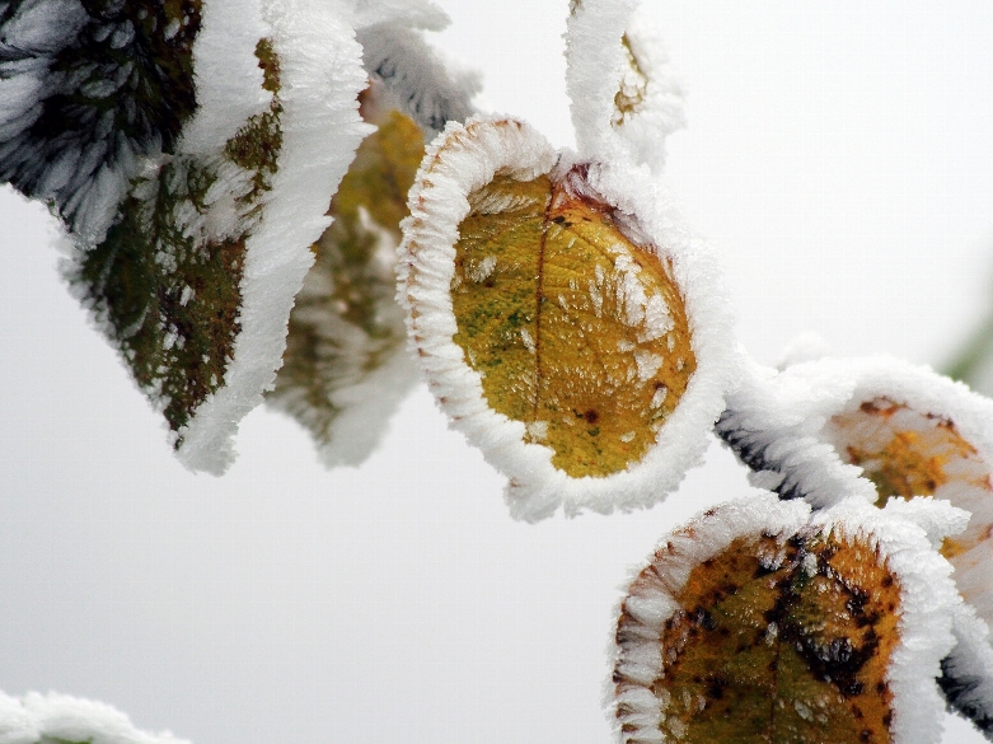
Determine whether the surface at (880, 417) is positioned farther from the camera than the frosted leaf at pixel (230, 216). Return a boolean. true
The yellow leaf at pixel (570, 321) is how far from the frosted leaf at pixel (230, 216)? about 1.5 inches
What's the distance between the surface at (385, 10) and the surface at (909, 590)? about 3.4 inches
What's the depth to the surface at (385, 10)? about 5.1 inches
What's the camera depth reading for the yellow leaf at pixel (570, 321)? about 4.5 inches
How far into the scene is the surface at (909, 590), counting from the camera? about 4.3 inches
